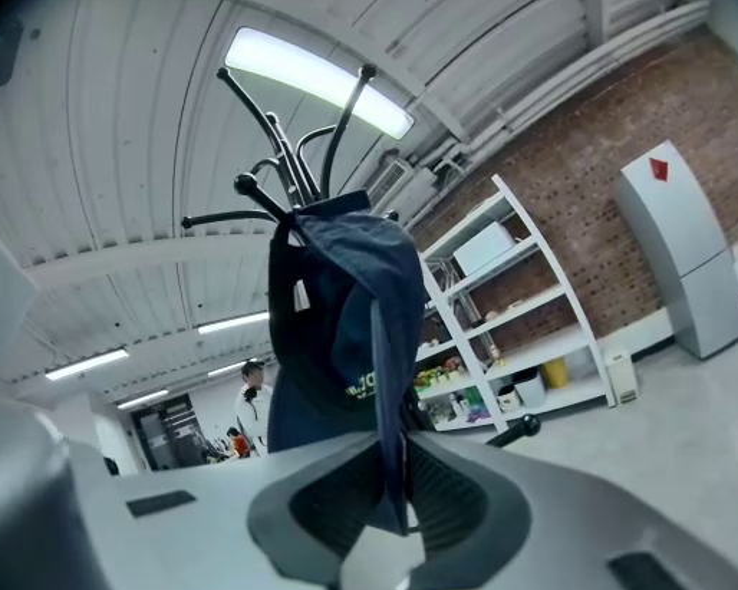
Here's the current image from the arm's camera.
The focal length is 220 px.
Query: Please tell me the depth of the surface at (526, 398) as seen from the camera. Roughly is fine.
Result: around 139 centimetres
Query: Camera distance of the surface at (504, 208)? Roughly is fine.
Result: around 166 centimetres
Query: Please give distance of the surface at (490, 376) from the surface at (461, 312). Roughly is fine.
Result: around 81 centimetres
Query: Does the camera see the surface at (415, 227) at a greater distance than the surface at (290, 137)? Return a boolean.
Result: true
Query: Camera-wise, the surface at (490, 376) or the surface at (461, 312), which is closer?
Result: the surface at (490, 376)
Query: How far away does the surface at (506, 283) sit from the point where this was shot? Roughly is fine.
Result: around 201 centimetres
